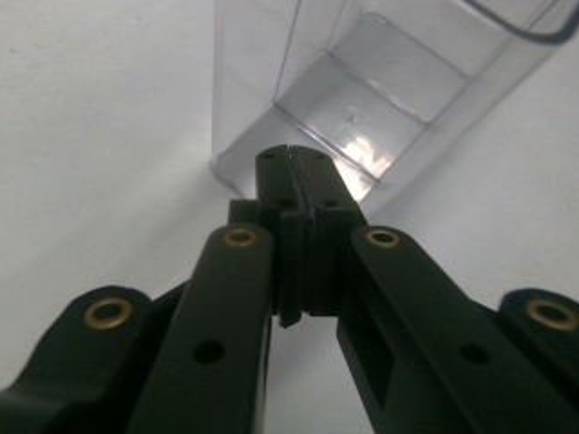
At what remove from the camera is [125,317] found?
6.2 centimetres

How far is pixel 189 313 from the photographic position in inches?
2.35

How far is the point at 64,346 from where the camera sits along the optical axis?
2.17 inches

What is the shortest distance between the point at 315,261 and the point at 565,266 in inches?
4.98

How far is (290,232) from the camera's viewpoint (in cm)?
8.7

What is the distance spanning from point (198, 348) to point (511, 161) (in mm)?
170

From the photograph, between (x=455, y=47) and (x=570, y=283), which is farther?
(x=455, y=47)

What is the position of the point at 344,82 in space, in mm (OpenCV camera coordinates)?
(25, -62, 181)

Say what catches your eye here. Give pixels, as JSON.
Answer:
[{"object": "clear organizer", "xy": [386, 82]}]

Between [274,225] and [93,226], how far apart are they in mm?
78

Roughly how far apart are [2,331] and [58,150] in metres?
0.07

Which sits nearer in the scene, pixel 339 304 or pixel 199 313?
pixel 199 313

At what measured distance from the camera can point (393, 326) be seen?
0.06 metres

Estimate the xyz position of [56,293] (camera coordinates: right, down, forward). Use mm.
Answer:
(-75, 25, 121)

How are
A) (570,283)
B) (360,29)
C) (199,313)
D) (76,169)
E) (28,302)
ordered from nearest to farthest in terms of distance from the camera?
1. (199,313)
2. (28,302)
3. (76,169)
4. (570,283)
5. (360,29)

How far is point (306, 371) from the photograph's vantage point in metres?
0.13

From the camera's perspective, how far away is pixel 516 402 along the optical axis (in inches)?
1.95

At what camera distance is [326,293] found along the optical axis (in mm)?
89
